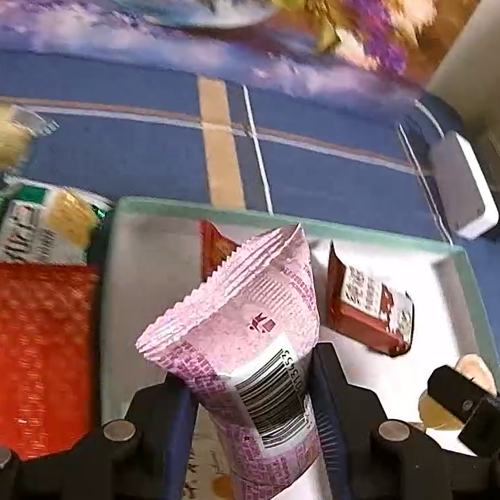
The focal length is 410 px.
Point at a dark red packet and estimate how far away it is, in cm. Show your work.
Position in the image: (370, 309)
Opposite edges: (343, 335), (380, 281)
Size in pixels = √((380 - 343)² + (335 - 281)²) = 65 px
Physical size ≈ 4.5 cm
Distance from the camera = focal length × physical size / size in pixels = 410 × 4.5 / 65 = 28.4 cm
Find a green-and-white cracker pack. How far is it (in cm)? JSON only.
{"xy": [40, 230], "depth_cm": 19.7}
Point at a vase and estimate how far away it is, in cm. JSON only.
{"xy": [184, 0], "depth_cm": 28.7}
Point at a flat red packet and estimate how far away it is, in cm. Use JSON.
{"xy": [33, 352], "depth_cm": 17.1}
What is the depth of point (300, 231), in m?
0.14
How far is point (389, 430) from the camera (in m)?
0.08
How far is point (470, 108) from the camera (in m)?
0.58
